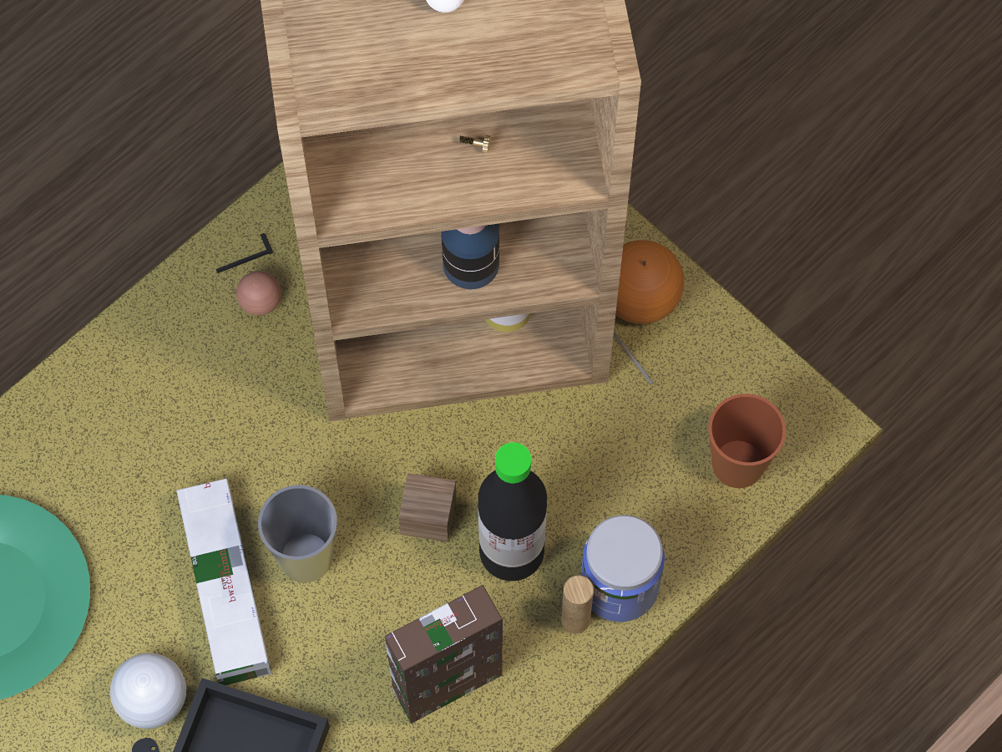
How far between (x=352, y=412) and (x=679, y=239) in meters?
0.987

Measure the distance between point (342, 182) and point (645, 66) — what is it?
1372mm

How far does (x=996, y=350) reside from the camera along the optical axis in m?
2.989

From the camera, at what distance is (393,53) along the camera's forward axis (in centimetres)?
169.0

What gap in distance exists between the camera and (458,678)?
2010mm

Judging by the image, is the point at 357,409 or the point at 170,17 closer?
the point at 357,409

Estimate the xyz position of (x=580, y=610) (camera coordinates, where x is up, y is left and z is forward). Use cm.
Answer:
(-20.6, -7.0, 202.9)

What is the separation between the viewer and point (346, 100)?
1.674 metres

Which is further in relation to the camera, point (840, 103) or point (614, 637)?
point (840, 103)

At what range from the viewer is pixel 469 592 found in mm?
1930

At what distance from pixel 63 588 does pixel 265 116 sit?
1164 millimetres

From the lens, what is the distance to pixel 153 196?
3077 millimetres

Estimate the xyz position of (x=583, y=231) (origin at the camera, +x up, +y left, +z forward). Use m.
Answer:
(0.128, -0.073, 2.036)

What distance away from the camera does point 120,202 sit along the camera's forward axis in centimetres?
307.4

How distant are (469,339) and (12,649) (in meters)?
0.510

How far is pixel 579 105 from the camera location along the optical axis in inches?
74.00

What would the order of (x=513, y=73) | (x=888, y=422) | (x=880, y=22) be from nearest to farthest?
(x=513, y=73) < (x=888, y=422) < (x=880, y=22)
